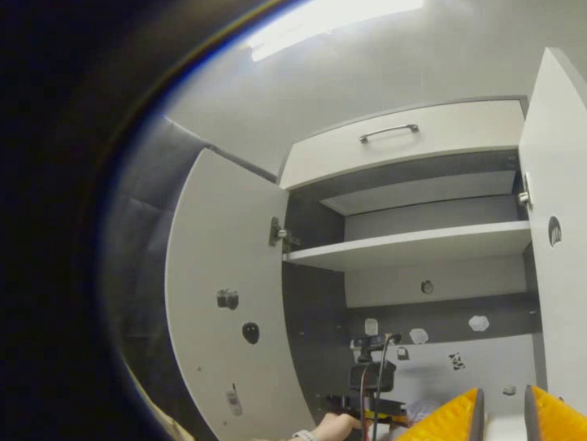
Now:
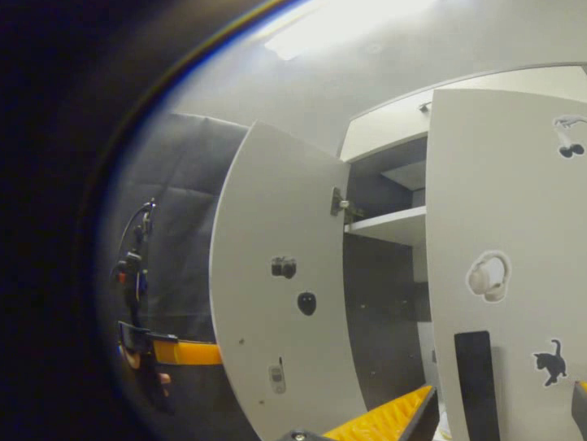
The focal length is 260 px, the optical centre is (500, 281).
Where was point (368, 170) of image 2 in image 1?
[306, 198]
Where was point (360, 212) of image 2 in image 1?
[297, 241]
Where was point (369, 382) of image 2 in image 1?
[314, 402]
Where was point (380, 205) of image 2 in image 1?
[314, 230]
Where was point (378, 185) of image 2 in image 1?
[314, 211]
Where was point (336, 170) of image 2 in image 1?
[276, 198]
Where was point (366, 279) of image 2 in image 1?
[302, 306]
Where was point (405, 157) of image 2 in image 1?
[342, 187]
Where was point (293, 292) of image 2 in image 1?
[238, 322]
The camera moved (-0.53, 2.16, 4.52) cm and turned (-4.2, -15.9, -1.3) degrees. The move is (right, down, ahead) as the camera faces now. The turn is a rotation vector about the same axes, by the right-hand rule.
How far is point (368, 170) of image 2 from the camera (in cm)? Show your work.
In image 1: (306, 198)
Lens distortion: too large to triangulate
Depth by eye ≈ 48.2 cm
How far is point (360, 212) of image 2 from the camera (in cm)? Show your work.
In image 1: (297, 241)
Lens distortion: too large to triangulate
Depth by eye ≈ 47.1 cm
